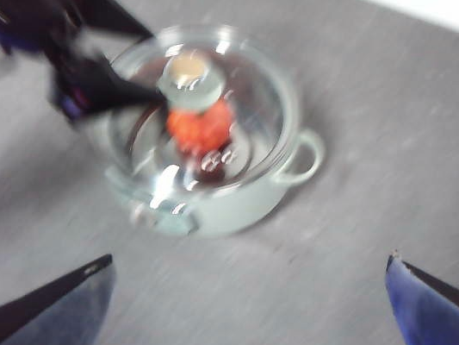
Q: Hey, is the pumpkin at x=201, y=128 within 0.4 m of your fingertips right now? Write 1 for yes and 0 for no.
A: 1
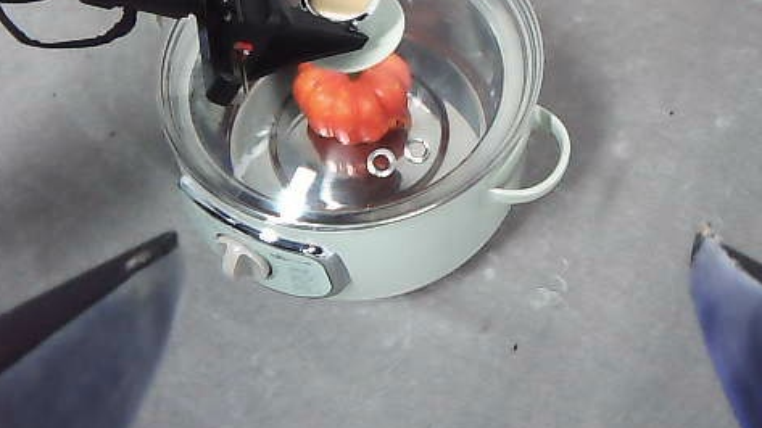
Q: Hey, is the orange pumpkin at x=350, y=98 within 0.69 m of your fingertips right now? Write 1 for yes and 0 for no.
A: 1
